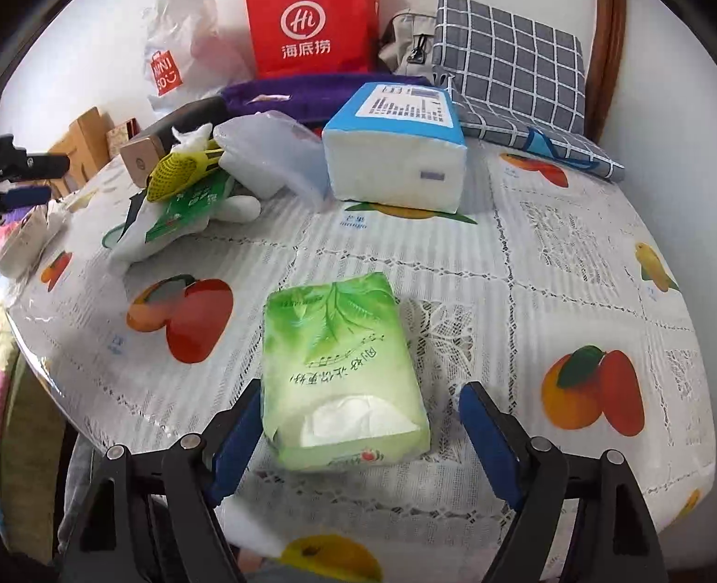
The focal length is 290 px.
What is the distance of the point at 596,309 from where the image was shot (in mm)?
135

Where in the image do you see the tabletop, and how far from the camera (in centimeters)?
[545, 253], 16.3 centimeters

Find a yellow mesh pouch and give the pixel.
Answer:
[176, 174]

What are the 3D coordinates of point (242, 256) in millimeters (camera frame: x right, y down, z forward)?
(-71, -22, 166)

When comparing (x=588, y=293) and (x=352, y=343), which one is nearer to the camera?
(x=352, y=343)

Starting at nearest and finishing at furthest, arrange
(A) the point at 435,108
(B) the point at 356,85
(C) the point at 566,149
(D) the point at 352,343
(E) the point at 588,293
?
1. (D) the point at 352,343
2. (E) the point at 588,293
3. (A) the point at 435,108
4. (C) the point at 566,149
5. (B) the point at 356,85

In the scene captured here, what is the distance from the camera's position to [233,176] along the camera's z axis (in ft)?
0.57

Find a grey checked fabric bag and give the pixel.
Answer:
(508,67)

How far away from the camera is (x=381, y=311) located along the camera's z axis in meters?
0.11

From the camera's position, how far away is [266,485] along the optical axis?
9.0 cm

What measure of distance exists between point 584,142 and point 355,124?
1.150ft

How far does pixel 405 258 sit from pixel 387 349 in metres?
0.07

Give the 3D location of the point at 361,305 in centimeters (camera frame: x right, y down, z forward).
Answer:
(0.1, 0.6, 11.4)

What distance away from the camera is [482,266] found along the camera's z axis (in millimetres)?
155

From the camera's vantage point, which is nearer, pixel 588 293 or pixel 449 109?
pixel 588 293

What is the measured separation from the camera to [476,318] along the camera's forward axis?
0.14 metres

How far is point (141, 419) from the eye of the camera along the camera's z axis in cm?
10.2

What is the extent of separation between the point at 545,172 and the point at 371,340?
10.99 inches

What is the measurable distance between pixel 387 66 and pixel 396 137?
432 millimetres

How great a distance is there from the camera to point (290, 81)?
1.346ft
